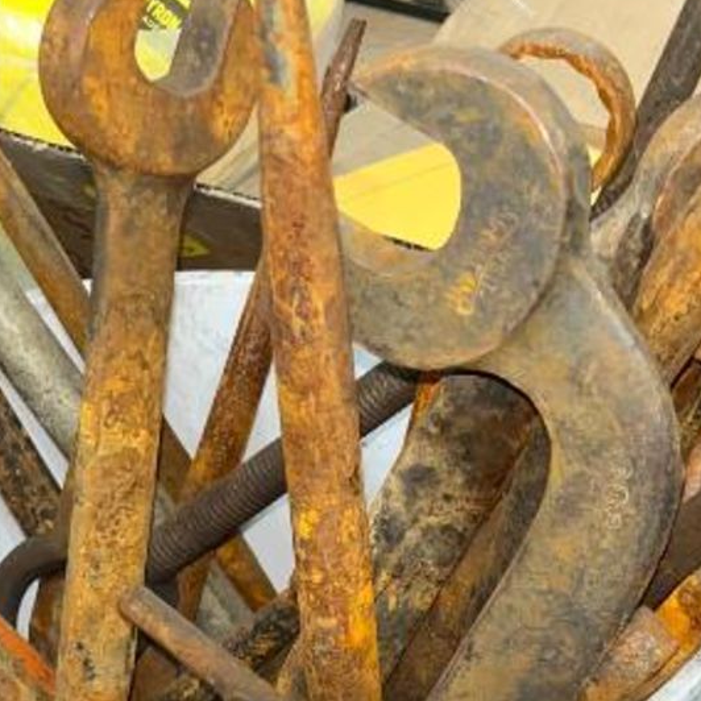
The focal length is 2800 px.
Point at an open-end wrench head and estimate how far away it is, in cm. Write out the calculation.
Pixel: (492, 214)
Edge pixels: (430, 370), (509, 59)
Apparent span = √((509 − 430)² + (370 − 59)²) = 321 px
Real span ≈ 8.5 cm
Depth = focal length × real span ÷ apparent span = 2800 × 8.5 ÷ 321 = 74.1 cm
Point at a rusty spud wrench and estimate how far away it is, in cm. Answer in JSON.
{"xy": [129, 312], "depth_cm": 79.8}
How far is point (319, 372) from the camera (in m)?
0.79
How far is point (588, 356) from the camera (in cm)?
76.1
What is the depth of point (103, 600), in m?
0.83
